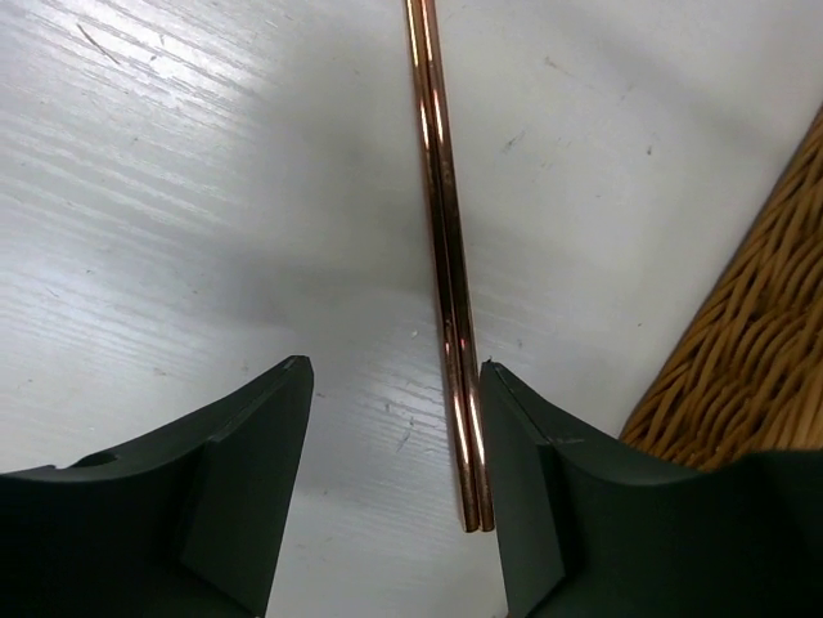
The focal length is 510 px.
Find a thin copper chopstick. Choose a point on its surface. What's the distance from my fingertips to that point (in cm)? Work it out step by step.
Where the fingertips would meet: at (390, 370), depth ≈ 14.9 cm
Thin copper chopstick: at (430, 86), depth ≈ 14.6 cm
Forward = object depth − fingertip depth = 14.6 − 14.9 = -0.3 cm
Right of the fingertips ≈ 1.2 cm
Down from the fingertips ≈ -8.2 cm
Total distance = √(forward² + right² + down²) = √((-0.3)² + 1.2² + (-8.2)²) = 8.3 cm
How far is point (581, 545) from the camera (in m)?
0.061
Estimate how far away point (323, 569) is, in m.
0.201
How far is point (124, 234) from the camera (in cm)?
14.3
